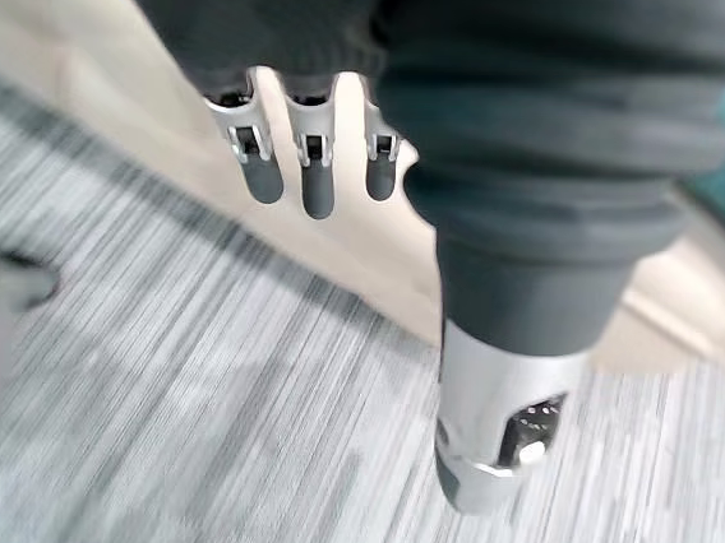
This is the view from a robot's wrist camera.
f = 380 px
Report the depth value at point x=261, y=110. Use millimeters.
Estimated at 134 mm.

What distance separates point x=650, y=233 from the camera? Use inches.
I'd say 2.1 in.

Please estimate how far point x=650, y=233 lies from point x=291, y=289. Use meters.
Roughly 0.600 m in a straight line.

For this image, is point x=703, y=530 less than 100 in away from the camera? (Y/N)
Y

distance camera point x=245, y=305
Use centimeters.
Its depth is about 60.1 cm.

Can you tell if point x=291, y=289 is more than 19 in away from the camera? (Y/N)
Y

